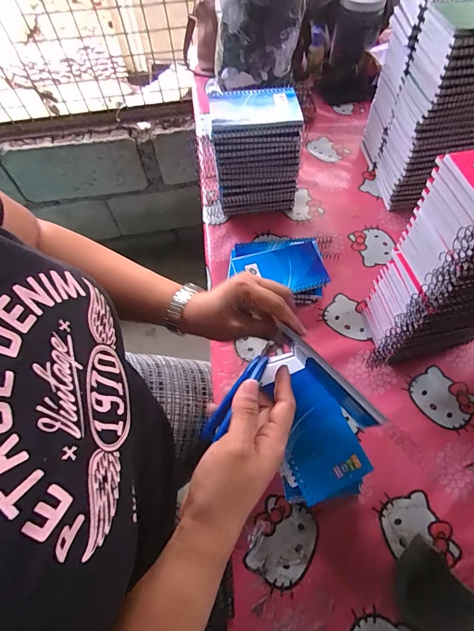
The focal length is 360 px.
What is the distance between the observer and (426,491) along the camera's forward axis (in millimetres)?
431

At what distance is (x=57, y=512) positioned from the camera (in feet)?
0.68

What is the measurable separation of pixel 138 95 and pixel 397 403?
106.5cm

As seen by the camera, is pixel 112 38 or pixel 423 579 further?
pixel 112 38

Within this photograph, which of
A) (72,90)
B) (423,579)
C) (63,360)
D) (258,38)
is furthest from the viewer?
(72,90)

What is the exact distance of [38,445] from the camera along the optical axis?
0.725ft

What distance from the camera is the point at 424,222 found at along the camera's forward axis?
1.120ft

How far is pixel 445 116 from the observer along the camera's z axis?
1.524 feet

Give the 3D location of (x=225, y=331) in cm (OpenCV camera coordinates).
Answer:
(-1.0, 1.4, 37.9)

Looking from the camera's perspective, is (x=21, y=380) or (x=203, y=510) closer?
(x=21, y=380)

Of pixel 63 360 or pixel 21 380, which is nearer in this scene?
pixel 21 380

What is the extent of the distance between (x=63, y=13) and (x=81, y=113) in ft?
0.81

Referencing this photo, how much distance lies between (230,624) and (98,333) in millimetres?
335

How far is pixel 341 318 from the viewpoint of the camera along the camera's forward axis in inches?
21.15

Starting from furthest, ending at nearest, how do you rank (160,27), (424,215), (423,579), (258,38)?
(160,27), (258,38), (423,579), (424,215)

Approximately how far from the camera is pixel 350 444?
1.322 feet

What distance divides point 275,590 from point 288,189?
0.54 meters

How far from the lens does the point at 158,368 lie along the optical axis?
0.55 metres

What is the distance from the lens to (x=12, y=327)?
0.24 metres

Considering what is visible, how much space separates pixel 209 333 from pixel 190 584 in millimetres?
211

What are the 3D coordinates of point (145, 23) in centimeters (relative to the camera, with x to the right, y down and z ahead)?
(-22.6, -73.8, 86.1)

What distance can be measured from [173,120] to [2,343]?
1.05 metres

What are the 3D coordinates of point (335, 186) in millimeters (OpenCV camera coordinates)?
(193, -252, 664)
